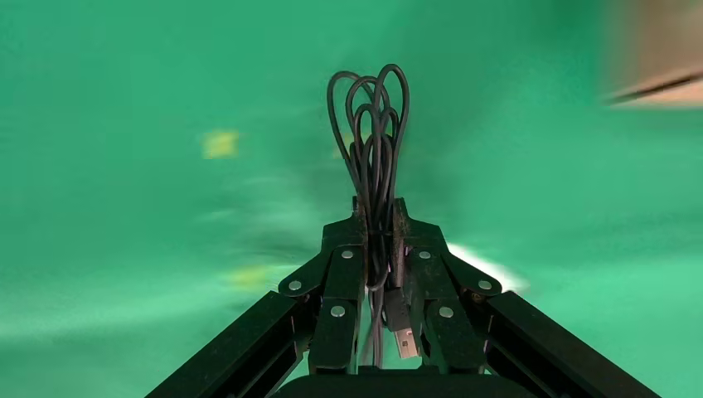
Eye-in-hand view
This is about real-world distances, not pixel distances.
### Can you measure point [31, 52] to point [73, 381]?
Roughly 17.4 cm in a straight line.

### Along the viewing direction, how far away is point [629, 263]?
Depth: 21.5 cm.

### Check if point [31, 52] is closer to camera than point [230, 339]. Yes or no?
No.

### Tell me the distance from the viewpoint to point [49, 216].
Roughly 19.0 cm.

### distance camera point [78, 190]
Depth: 19.1 cm.

